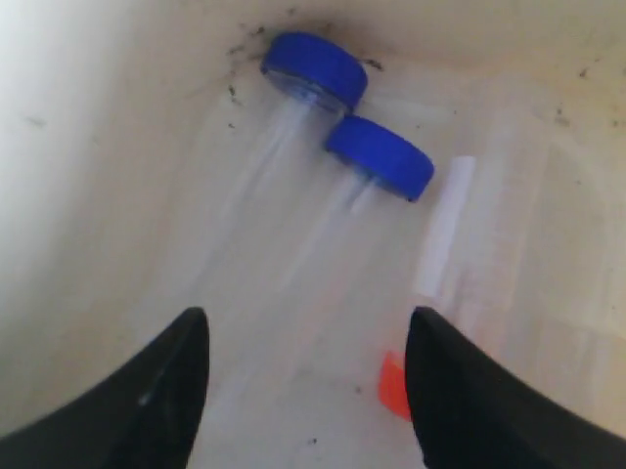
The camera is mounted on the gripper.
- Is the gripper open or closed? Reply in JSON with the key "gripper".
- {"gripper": "open"}
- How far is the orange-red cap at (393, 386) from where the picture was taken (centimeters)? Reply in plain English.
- About 16.1 cm.
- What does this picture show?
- A blurry view from a gripper shows clear tubes, two with blue caps, lying in a pale container with an orange-red object near the dark gripper fingers.
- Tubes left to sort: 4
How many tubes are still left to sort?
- There are 4 tubes left to sort.
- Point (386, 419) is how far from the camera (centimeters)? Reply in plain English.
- Estimated at 16.0 cm.
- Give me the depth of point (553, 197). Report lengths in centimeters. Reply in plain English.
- Roughly 16.2 cm from the viewpoint.
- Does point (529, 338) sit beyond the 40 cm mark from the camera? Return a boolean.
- false
